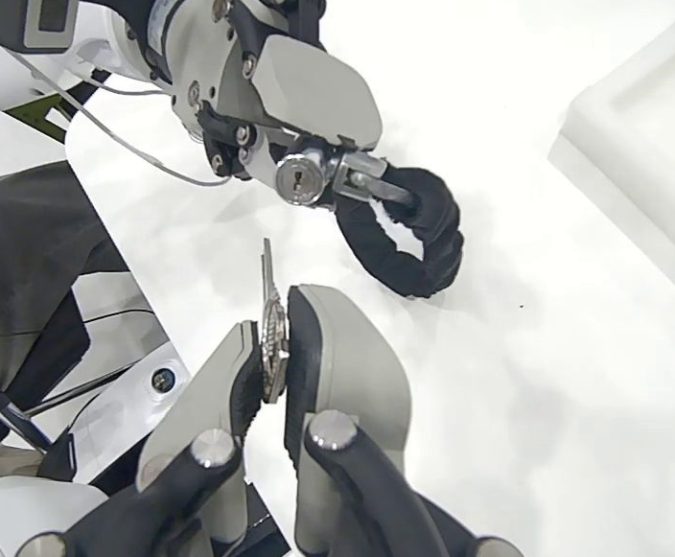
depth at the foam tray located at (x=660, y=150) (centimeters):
37.4
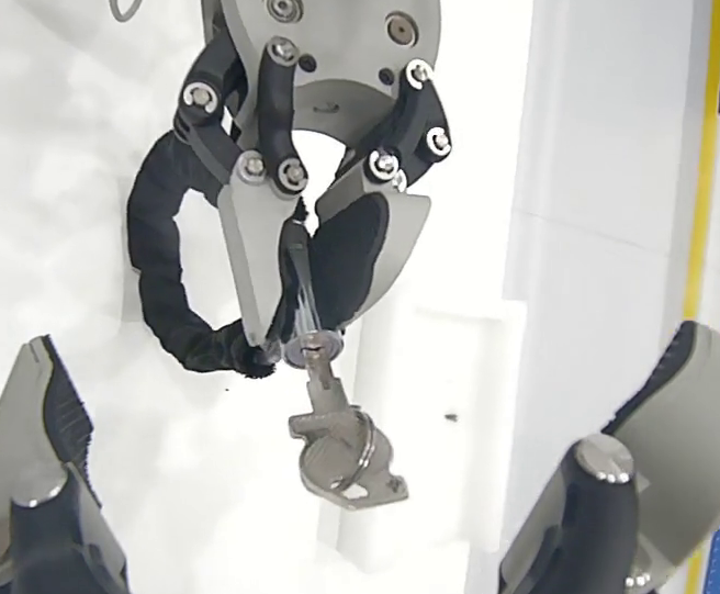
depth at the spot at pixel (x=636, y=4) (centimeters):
166.5
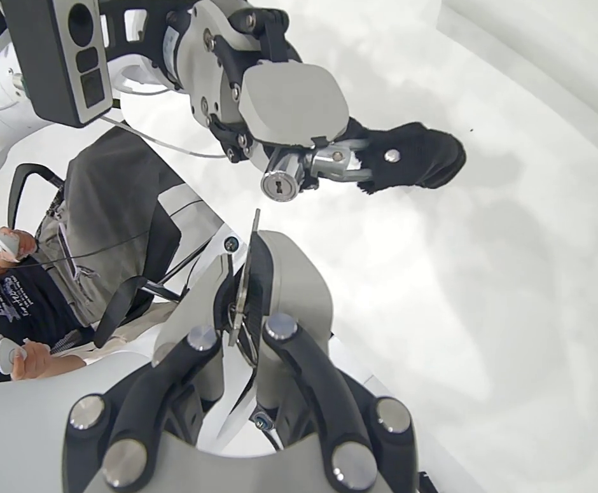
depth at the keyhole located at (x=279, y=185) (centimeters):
14.6
